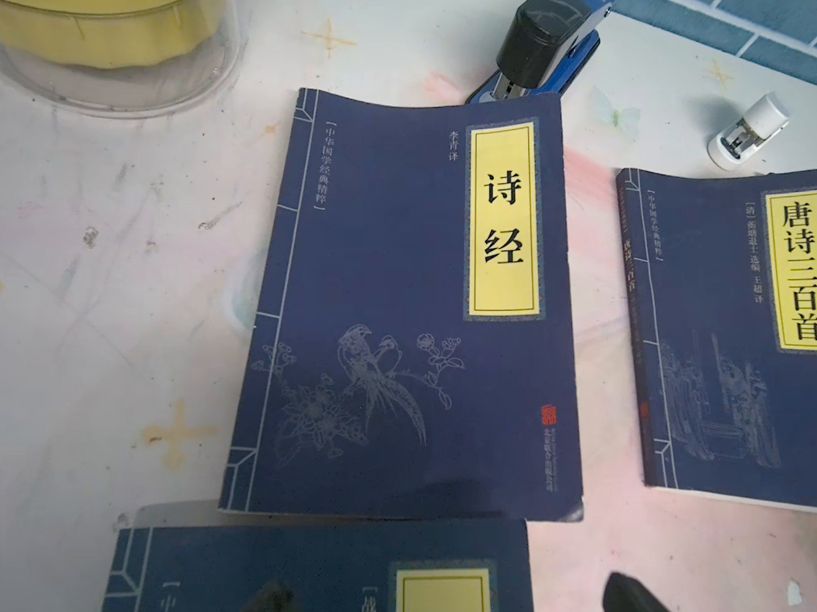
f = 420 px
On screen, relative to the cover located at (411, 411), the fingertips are lower.
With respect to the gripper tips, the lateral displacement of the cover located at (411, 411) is 1.5 centimeters left.
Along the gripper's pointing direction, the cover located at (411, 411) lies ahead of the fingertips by 7.3 centimeters.
